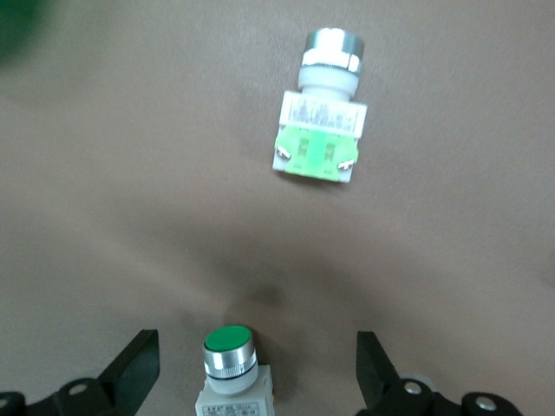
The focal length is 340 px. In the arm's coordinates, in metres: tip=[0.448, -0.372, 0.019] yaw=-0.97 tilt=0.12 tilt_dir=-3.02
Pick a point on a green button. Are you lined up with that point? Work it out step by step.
Green button: pixel (231, 337)
Going straight down, the gripper lands at: (264, 311)
Offset right in the image ≈ -0.016 m
Offset up in the image ≈ -0.008 m
Image right, in the arm's axes = (cos(yaw), sin(yaw)) = (cos(-0.97), sin(-0.97)) = (0.565, -0.825)
Image up, in the arm's axes = (-sin(yaw), cos(yaw)) = (0.825, 0.565)
Move = offset right * image right + offset up * image up = -0.016 * (0.565, -0.825) + (-0.008) * (0.825, 0.565) = (-0.016, 0.009) m
Target = tip + move = (0.448, -0.372) + (-0.016, 0.009) = (0.432, -0.363) m
Length of the move = sqrt((-0.016)^2 + 0.009^2) = 0.018 m
Lined up (within 0.02 m)? 0.018 < 0.02, so yes
